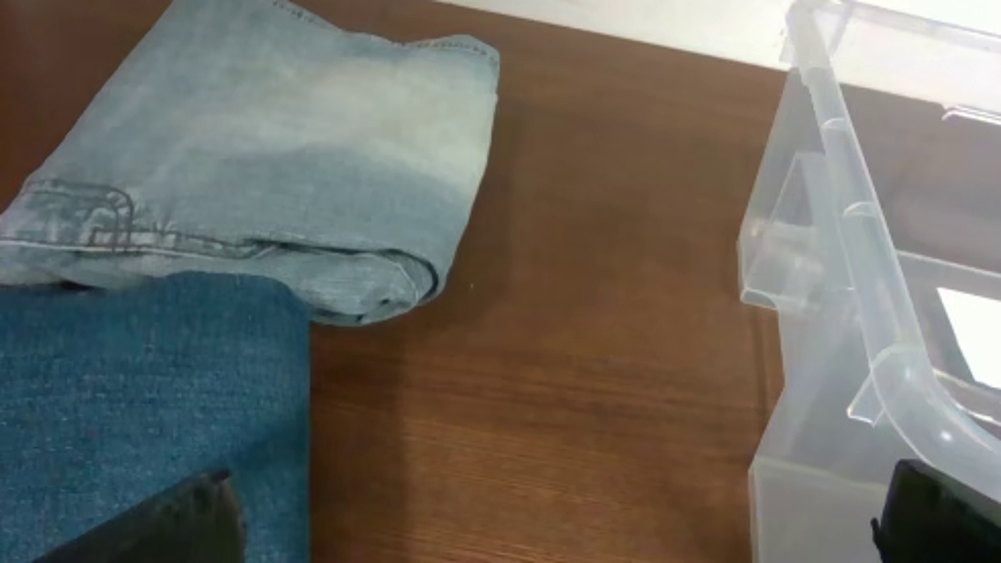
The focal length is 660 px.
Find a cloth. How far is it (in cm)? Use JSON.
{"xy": [274, 149], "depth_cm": 30.7}
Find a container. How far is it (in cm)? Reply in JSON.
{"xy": [981, 233], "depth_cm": 39.3}
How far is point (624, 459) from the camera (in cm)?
27.4
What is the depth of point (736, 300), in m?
0.36
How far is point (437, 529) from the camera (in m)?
0.24
